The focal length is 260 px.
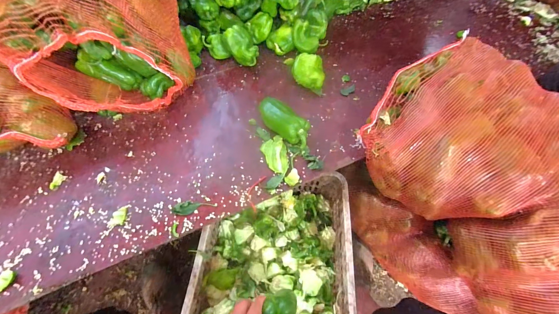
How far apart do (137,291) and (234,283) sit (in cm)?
38.8

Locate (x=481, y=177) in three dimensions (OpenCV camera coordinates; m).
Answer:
(0.404, 0.042, 0.511)

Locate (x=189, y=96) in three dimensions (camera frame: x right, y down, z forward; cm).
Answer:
(-26.6, -17.7, 75.4)

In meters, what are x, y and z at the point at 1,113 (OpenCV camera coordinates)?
(-0.583, -0.092, 0.536)

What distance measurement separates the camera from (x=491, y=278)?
0.563 metres

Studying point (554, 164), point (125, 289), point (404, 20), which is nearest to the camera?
point (554, 164)

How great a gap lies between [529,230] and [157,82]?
2.964 ft

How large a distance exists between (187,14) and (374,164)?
813mm

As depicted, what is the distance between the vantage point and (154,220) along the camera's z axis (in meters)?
0.548

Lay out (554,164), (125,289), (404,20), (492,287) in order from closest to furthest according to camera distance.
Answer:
(554,164) → (492,287) → (125,289) → (404,20)

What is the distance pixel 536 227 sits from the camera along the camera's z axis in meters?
0.484

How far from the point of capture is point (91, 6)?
0.549m

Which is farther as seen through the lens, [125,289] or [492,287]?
[125,289]

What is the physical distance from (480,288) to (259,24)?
3.046 feet

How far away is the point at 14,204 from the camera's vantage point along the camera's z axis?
0.572 m

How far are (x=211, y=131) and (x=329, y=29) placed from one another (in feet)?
1.961

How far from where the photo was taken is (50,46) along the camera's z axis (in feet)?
1.734

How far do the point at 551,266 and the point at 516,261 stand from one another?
0.048 m

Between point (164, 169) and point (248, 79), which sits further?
point (248, 79)

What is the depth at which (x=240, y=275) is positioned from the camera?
0.632 m

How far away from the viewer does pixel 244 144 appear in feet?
2.180

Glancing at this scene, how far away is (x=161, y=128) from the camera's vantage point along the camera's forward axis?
0.693 meters

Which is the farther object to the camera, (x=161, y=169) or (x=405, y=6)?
(x=405, y=6)
